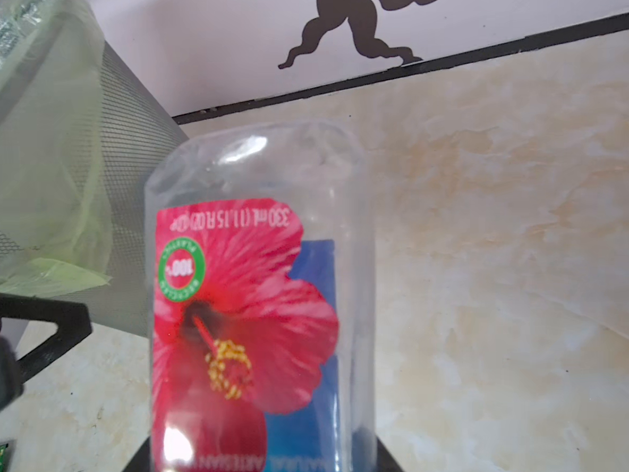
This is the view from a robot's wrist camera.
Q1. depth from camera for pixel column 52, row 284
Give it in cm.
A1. 24.1 cm

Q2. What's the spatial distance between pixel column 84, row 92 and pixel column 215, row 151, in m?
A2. 0.207 m

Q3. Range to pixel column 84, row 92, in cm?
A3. 22.2 cm

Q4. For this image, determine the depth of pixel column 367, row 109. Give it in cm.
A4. 46.0 cm

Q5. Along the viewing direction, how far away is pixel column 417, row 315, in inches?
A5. 12.8 in

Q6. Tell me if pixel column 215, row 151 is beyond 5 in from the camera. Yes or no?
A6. No

